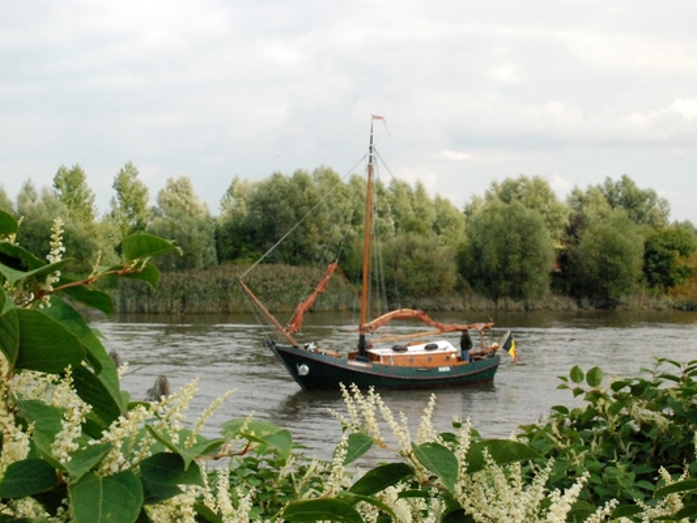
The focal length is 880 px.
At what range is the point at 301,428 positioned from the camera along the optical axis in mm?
17695

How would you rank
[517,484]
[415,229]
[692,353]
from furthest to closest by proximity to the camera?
[415,229]
[692,353]
[517,484]

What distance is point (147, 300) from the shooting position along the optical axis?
45.8 m

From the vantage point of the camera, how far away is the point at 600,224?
198 feet

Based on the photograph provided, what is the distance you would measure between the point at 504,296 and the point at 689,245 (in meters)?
15.1

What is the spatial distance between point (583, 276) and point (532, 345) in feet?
84.1

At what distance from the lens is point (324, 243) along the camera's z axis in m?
56.2

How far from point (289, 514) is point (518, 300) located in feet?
178

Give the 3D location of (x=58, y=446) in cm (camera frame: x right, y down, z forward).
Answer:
(-34, 21, 101)

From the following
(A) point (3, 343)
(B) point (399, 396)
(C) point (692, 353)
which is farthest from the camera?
(C) point (692, 353)

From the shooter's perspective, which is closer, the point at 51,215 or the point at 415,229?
the point at 51,215

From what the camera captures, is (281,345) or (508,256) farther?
(508,256)

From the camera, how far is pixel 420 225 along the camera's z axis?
67.3 metres

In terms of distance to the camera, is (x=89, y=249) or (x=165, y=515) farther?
(x=89, y=249)

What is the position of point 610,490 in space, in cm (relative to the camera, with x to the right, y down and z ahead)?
(115, 101, 386)

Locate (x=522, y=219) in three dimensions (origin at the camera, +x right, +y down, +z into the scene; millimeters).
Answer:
(11059, -2703, 55891)

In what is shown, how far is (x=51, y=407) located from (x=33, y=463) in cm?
11

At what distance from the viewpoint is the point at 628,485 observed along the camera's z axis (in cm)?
376

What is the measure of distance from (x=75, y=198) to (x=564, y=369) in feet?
171

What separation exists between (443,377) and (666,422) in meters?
21.2

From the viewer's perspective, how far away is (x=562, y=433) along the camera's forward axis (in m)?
4.55

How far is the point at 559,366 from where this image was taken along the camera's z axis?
26704mm

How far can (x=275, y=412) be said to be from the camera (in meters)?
20.3
